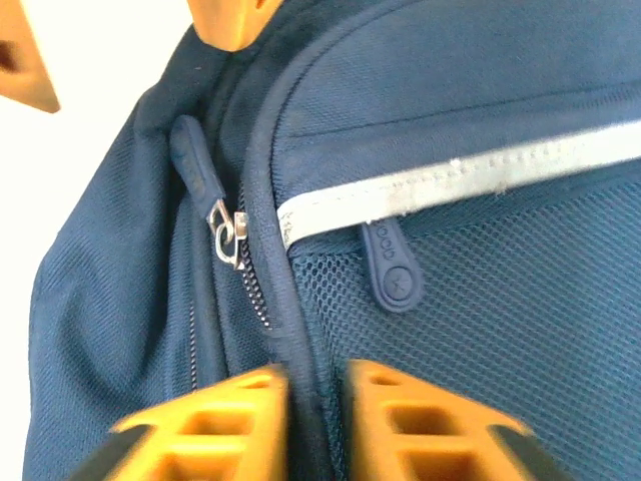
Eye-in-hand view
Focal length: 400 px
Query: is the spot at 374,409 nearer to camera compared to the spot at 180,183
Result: yep
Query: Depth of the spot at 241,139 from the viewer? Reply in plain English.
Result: About 4.0 inches from the camera.
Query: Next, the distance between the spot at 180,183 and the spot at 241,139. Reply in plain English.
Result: I'd say 0.9 inches.
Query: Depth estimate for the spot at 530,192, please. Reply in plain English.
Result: Somewhere near 3.8 inches.
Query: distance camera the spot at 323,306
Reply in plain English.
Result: Estimated at 3.3 inches.
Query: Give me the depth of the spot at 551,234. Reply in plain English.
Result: 3.9 inches, roughly.
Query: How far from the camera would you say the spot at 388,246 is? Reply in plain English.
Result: The spot at 388,246 sits about 3.5 inches away.
